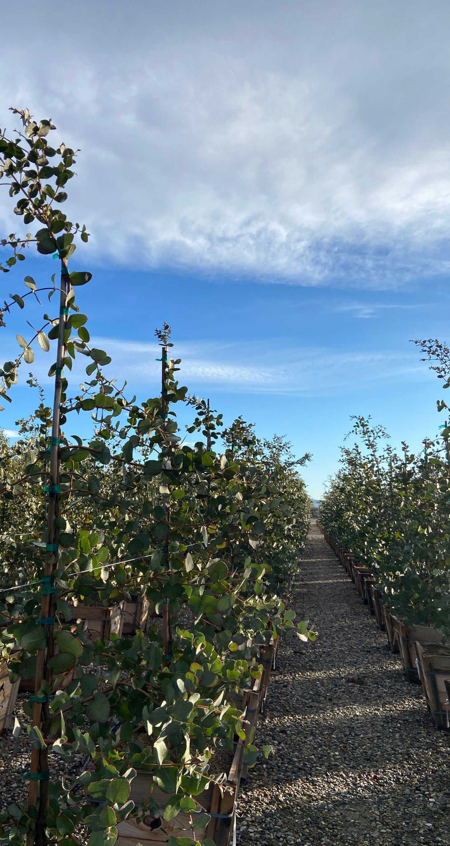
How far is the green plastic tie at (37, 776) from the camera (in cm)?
147.1
